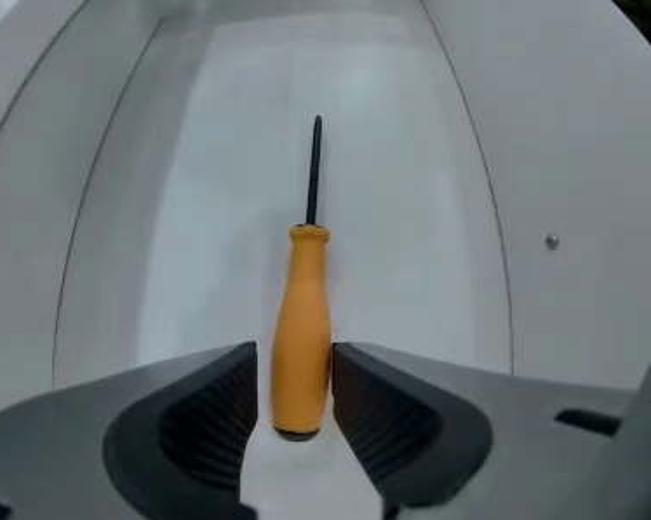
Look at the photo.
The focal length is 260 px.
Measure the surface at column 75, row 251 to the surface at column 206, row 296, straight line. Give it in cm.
~10.9 cm.
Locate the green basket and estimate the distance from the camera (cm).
This photo doesn't show any green basket.
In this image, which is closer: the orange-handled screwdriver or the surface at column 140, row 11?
The orange-handled screwdriver.
